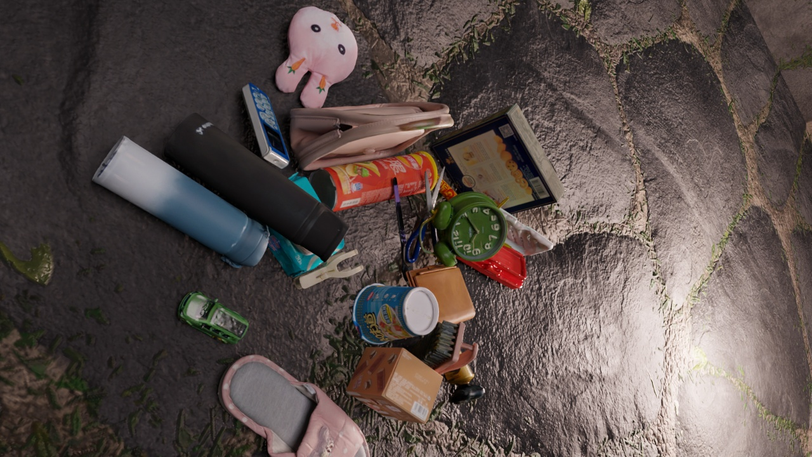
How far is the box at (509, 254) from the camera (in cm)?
107.4
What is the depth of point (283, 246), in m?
0.80
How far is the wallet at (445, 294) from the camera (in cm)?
97.7
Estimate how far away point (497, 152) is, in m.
1.01
